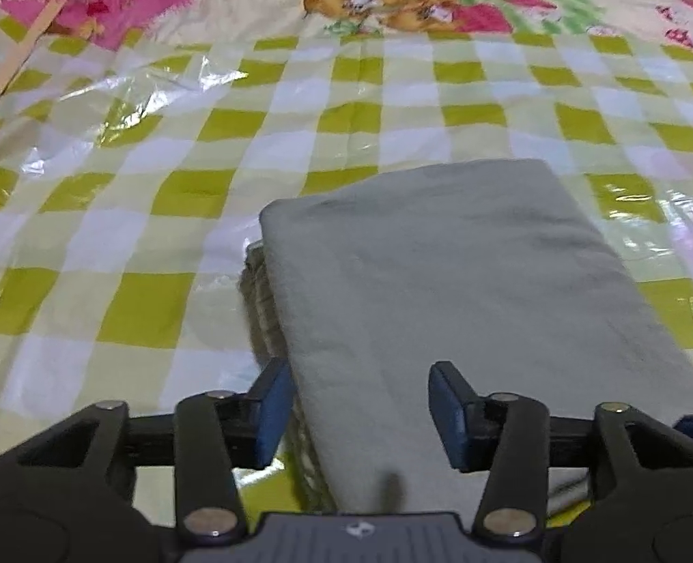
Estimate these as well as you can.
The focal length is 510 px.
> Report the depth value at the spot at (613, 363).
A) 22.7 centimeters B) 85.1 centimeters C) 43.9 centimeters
A) 22.7 centimeters
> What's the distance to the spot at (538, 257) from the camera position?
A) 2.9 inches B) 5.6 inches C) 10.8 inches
C) 10.8 inches
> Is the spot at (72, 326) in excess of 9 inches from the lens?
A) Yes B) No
A) Yes
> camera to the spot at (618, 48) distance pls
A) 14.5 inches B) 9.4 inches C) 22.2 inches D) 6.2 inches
C) 22.2 inches
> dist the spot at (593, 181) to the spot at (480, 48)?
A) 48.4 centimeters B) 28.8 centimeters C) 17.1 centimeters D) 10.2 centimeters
B) 28.8 centimeters
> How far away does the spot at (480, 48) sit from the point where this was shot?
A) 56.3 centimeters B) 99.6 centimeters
A) 56.3 centimeters
